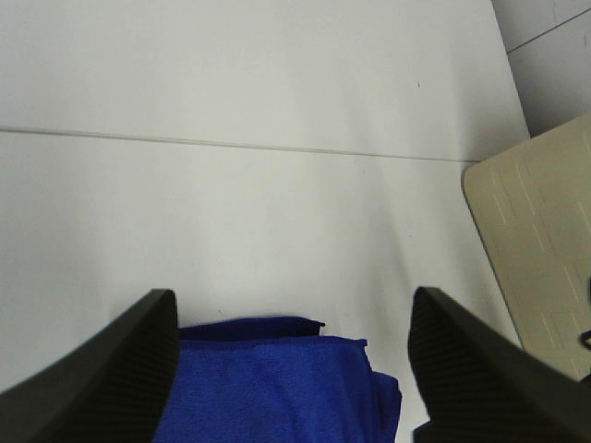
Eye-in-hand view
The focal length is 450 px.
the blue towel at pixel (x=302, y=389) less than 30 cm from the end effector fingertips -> Yes
